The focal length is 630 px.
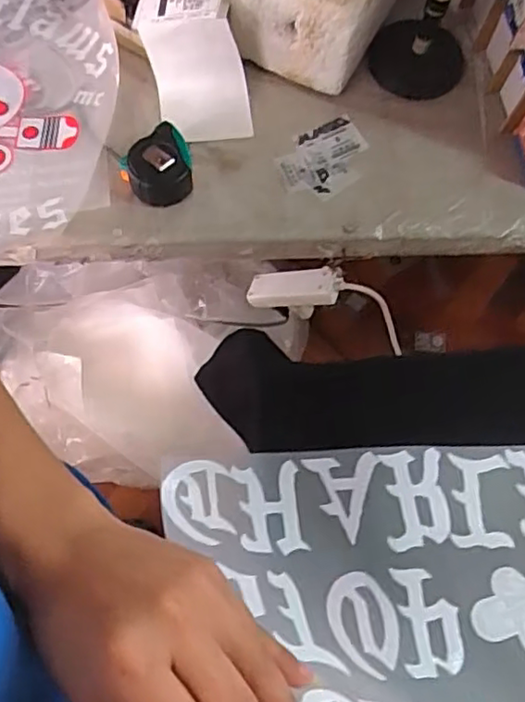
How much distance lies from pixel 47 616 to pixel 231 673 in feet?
0.287

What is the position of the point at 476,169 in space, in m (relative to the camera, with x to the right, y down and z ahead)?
(0.231, -0.198, 0.688)

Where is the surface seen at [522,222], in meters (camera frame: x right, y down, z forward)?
(0.277, -0.138, 0.680)

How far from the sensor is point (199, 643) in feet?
0.818

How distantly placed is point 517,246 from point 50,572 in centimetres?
58.0

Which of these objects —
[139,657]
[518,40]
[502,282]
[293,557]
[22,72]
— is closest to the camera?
[139,657]

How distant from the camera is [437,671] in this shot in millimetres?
395

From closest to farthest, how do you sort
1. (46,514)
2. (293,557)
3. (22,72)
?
1. (46,514)
2. (293,557)
3. (22,72)

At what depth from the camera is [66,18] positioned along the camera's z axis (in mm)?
757

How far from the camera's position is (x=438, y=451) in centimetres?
44.5

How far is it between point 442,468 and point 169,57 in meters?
0.539

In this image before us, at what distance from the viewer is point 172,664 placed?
0.801 ft

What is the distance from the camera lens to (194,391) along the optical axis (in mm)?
1005

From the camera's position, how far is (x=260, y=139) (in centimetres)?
69.6

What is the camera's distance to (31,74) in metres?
0.707

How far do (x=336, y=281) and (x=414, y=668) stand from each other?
0.432m

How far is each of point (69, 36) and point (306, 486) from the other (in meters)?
0.619

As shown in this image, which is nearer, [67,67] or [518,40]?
[518,40]

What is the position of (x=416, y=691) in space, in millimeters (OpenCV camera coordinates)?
(89, 197, 377)

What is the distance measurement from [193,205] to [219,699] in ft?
1.669

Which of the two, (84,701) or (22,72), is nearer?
(84,701)

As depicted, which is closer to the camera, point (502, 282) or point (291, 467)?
point (291, 467)

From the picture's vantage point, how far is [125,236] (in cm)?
64.1
